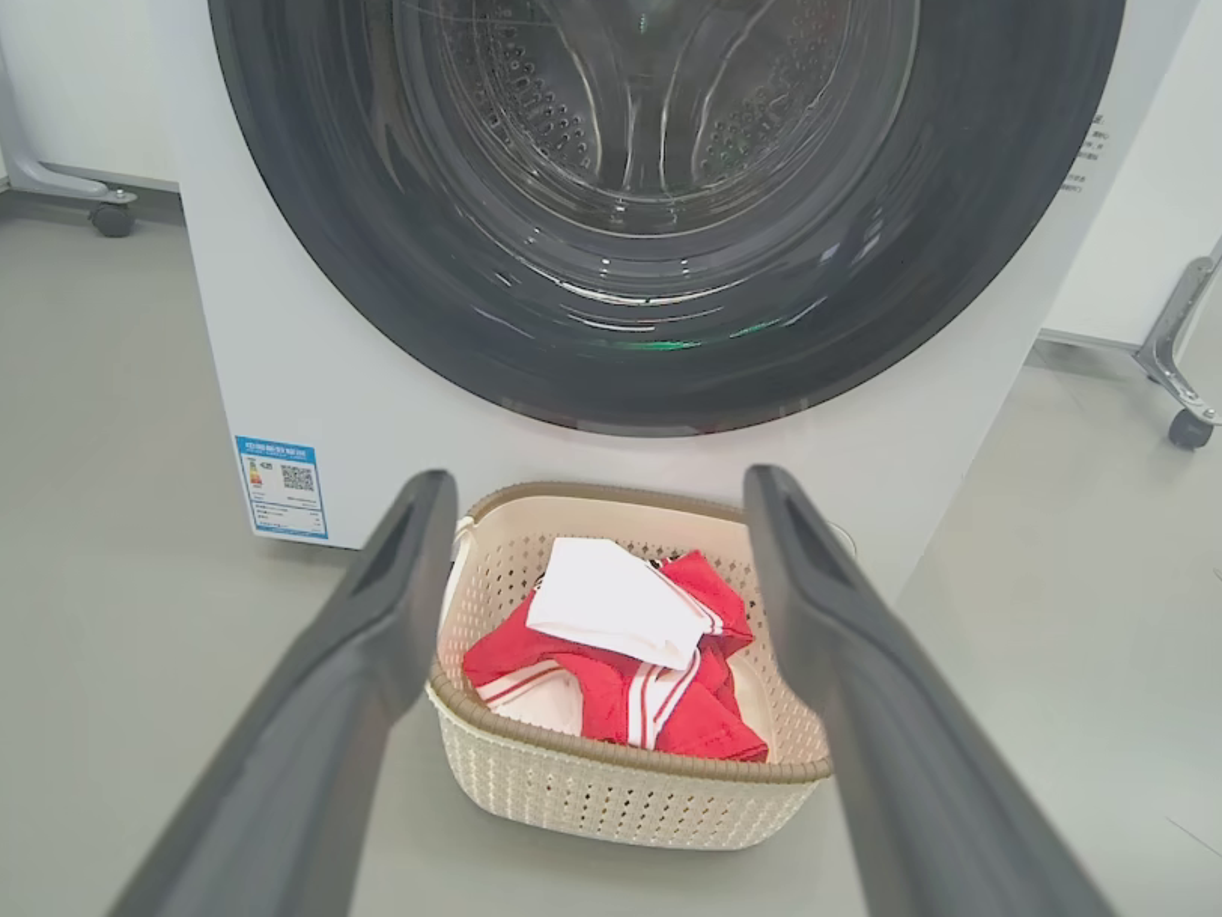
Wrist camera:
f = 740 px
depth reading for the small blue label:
0.603 m.
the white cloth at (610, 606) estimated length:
0.128 m.
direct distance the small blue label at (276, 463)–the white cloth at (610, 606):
0.303 m.
